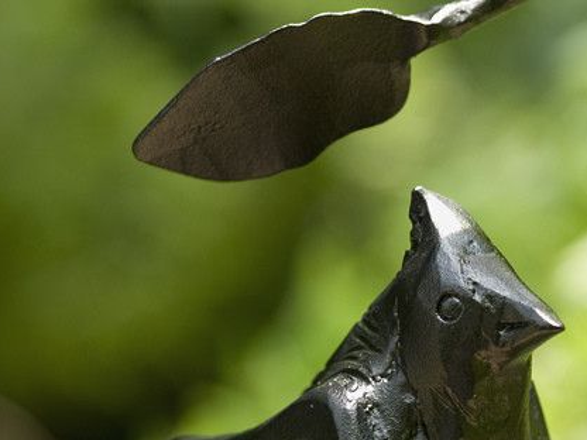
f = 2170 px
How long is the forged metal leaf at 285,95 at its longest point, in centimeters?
5.4

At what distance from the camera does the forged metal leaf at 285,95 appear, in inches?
14.9

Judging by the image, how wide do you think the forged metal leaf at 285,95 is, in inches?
0.9

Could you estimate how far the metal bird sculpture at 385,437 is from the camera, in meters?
0.374

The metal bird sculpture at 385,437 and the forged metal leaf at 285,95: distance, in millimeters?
63

